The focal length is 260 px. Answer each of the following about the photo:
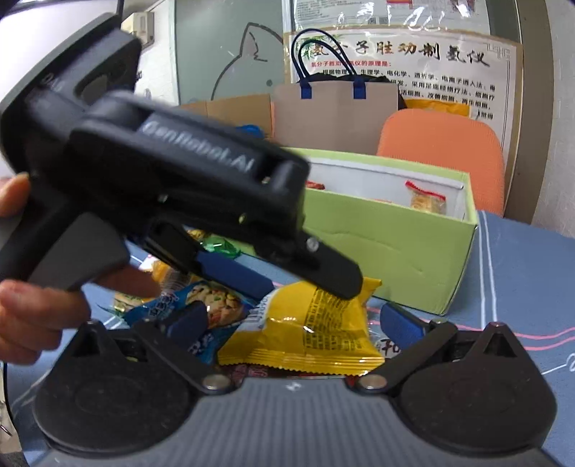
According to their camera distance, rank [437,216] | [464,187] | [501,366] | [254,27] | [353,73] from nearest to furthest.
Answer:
1. [501,366]
2. [437,216]
3. [464,187]
4. [353,73]
5. [254,27]

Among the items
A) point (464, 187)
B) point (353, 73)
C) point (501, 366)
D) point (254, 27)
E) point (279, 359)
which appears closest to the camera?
point (501, 366)

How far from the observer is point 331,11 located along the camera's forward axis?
30.92 inches

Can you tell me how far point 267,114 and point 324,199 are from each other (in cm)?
76.9

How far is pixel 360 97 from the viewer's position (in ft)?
2.41

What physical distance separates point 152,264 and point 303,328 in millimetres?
184

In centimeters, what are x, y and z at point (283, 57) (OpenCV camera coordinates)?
(-6.1, -82.2, 101.6)

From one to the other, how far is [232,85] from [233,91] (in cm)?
3.9

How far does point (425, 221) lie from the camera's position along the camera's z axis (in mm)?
176

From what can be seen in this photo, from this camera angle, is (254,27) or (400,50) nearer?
(400,50)

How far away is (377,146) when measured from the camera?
778 mm

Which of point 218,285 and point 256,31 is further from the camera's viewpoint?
point 256,31

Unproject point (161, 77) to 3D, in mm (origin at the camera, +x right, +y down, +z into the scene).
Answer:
(-915, -1085, 1389)

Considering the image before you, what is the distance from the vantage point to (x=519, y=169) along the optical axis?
0.73 meters

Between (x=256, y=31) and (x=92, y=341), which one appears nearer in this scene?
(x=92, y=341)

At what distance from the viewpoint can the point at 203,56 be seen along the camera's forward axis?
3.901 ft

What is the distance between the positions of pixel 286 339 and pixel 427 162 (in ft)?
2.10

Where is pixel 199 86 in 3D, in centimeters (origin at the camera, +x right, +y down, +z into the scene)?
(-56.5, -88.3, 129.7)

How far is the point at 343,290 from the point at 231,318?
7.5 centimetres

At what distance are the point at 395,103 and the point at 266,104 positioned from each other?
435 millimetres

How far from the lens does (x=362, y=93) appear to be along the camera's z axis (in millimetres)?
727

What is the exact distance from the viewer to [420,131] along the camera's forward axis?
611 mm

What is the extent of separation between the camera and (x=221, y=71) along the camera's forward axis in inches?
46.86
